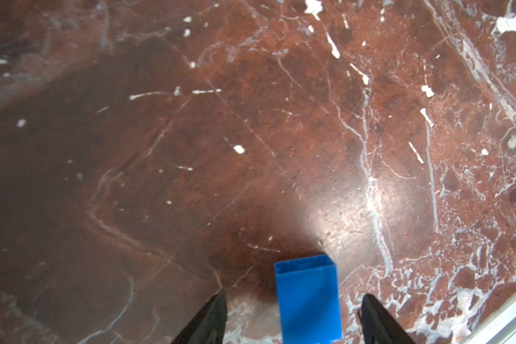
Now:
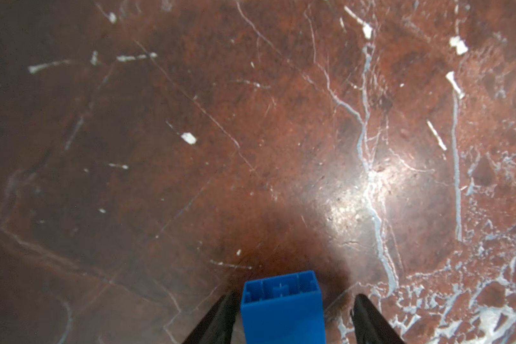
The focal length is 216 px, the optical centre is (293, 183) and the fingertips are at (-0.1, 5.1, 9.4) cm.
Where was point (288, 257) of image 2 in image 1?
[308, 243]
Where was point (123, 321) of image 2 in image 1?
[175, 295]
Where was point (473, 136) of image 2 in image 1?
[442, 153]
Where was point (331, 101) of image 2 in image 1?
[341, 126]
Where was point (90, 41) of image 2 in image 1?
[175, 79]
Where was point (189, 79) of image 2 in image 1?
[242, 107]
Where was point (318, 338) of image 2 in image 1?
[334, 307]
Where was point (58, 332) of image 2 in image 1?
[121, 304]
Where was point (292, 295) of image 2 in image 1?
[315, 268]
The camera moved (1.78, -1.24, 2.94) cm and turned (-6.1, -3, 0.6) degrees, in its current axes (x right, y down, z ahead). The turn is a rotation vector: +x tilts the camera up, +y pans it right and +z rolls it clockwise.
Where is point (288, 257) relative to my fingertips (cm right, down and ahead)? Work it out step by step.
Match in image 1: (308, 243)
Lens distortion: small
Corrected for the turn = (308, 243) rotated by (6.1, 3, -0.6) degrees = (319, 219)
Shift in y = 219 - 257 = -38 px
Pixels from centre = 219 - 183 = 36 px
Depth = (focal length · move down - pixels from centre · move ahead) / shift = (216 · (-1.24) - 36 · 2.94) / (-38) = (-267.84 - 105.84) / (-38) = -373.68 / (-38) = 9.8 cm
Right of the camera ≈ -0.2 cm
Down from the camera ≈ 3.1 cm
Offset = (right, down, depth) - fingertips = (-0.2, 3.1, 9.8) - (-0.1, 5.1, 9.4) = (-0.1, -2.0, 0.4) cm
Would closing now pinch that exact spot? maybe
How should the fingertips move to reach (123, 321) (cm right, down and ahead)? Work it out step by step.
Match in image 1: (175, 295)
Lens distortion: small
Corrected for the turn = (175, 295) rotated by (6.1, 3, -0.6) degrees = (195, 266)
Shift in x = 195 - 123 = 72 px
Pixels from centre = 195 - 293 = -98 px
Depth = (focal length · move right - pixels from centre · move ahead) / shift = (216 · 1.78 - (-98) · 2.94) / 72 = (384.48 - (-288.12)) / 72 = 672.6 / 72 = 9.3 cm
Right of the camera ≈ -7.4 cm
Down from the camera ≈ 5.6 cm
Offset = (right, down, depth) - fingertips = (-7.4, 5.6, 9.3) - (-0.1, 5.1, 9.4) = (-7.3, 0.5, -0.1) cm
Would closing now pinch that exact spot? no
